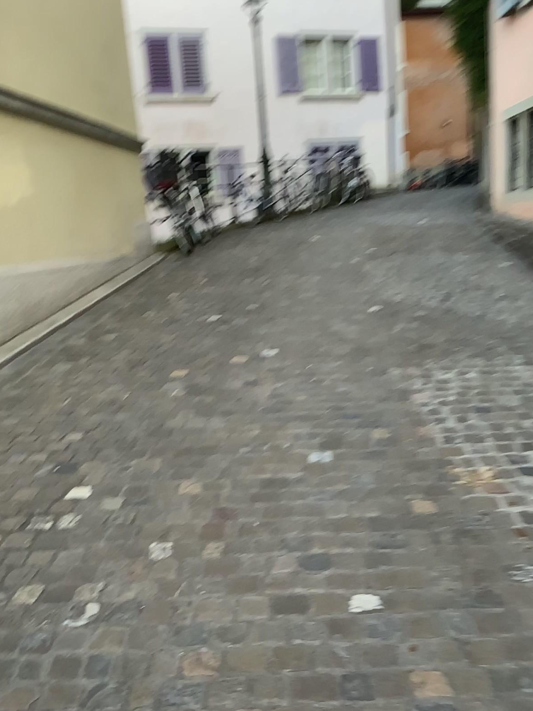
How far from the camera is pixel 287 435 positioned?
3129 millimetres

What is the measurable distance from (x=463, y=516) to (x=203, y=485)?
96cm

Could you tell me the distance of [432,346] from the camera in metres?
4.25

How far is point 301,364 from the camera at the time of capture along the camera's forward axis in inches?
160

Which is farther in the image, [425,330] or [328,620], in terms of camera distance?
[425,330]

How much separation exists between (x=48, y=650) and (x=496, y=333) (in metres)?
3.39

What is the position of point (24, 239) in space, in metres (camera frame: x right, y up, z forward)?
(-1.67, 0.80, 4.97)

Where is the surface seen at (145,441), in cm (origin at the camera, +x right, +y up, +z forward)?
(-53, -38, 315)

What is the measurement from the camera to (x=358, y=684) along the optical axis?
66.3 inches

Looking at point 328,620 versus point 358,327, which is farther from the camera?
point 358,327

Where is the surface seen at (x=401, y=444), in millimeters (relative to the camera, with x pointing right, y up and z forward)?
(561, -370, 2953)

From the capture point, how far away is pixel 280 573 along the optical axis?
214 centimetres

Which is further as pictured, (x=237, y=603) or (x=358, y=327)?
(x=358, y=327)

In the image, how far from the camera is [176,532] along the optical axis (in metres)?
2.40

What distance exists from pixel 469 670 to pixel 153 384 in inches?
98.7

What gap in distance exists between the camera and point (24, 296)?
15.9 ft

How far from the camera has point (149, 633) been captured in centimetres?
191

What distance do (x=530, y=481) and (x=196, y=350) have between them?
236 centimetres

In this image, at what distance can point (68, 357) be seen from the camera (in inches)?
175

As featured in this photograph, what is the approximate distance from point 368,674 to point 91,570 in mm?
942

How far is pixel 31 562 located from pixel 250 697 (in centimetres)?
95
